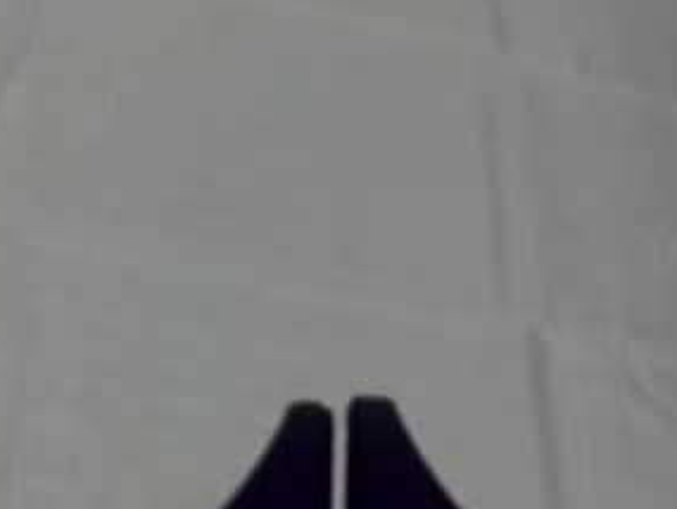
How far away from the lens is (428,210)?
386 millimetres

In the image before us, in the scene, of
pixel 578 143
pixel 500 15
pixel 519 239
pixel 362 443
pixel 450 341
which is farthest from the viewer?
pixel 500 15

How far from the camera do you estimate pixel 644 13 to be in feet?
1.762

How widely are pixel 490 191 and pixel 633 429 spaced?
0.413ft

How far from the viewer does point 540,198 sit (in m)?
0.405

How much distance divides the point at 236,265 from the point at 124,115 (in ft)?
0.309

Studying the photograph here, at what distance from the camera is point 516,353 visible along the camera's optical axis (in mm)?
344

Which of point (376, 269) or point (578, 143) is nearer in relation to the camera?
point (376, 269)

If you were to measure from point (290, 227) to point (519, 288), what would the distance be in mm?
94

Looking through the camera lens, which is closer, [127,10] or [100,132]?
[100,132]

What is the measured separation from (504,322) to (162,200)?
0.464 ft

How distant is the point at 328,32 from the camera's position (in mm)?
455

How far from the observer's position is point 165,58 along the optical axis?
419 mm

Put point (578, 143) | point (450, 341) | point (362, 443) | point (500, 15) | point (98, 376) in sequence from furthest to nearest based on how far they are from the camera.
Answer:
point (500, 15), point (578, 143), point (450, 341), point (98, 376), point (362, 443)

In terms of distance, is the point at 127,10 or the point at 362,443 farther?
the point at 127,10

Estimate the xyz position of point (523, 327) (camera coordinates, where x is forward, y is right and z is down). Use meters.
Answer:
(0.353, 0.072, 0.028)

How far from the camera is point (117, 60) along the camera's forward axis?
41.2 cm

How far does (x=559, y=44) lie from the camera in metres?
0.495

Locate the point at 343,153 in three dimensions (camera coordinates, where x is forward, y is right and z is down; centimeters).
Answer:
(39.7, 0.2, -4.3)

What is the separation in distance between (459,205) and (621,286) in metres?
0.077

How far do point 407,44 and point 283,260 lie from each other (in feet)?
0.544

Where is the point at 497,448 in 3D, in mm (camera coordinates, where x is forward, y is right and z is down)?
(314, 55, 67)

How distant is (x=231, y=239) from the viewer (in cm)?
35.3
